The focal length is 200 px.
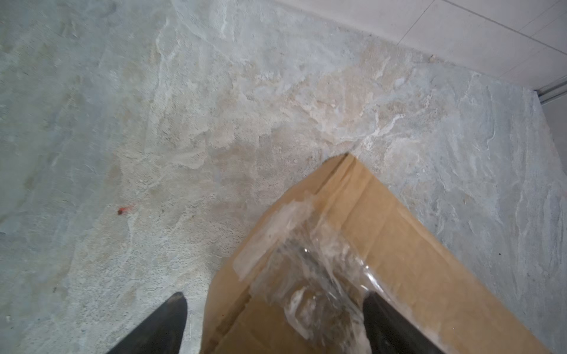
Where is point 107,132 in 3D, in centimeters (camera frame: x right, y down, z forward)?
(-19.8, -6.2, 23.6)

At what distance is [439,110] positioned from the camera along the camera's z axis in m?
0.398

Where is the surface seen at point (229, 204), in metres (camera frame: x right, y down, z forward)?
(-0.057, 0.020, 0.251)

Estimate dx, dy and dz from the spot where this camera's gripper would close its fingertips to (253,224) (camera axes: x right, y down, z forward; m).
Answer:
(-0.025, -0.008, 0.158)

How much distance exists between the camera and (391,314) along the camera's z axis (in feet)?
0.245

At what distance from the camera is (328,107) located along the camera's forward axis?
32.8 centimetres

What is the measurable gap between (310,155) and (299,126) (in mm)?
46

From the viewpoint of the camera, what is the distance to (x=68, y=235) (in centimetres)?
20.3

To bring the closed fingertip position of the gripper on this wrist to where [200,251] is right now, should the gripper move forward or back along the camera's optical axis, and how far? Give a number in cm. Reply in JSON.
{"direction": "forward", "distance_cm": 13.6}

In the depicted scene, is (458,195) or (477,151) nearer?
(458,195)

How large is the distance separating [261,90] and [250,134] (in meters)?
0.074

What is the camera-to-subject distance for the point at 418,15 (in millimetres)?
392

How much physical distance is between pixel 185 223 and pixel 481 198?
509 mm

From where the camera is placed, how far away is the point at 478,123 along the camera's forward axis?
42.0 centimetres

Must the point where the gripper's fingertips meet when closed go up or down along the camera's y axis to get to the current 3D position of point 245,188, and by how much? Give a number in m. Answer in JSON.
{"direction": "up", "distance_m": 0.051}

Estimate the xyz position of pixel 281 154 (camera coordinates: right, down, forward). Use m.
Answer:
(0.010, -0.045, 0.285)

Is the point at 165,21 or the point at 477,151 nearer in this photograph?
the point at 165,21

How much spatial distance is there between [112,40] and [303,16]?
12.07 inches

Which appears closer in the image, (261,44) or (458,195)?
(261,44)

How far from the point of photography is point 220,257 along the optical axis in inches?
9.22

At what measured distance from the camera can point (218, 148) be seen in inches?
10.42

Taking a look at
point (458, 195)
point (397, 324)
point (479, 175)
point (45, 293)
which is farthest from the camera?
point (479, 175)

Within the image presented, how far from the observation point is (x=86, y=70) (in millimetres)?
247

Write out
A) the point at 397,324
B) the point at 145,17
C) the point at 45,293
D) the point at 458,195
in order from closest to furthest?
the point at 397,324 → the point at 45,293 → the point at 145,17 → the point at 458,195

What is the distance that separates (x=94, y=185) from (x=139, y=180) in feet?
0.145

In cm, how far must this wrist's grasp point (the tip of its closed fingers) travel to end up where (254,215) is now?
16.4

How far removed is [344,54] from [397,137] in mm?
173
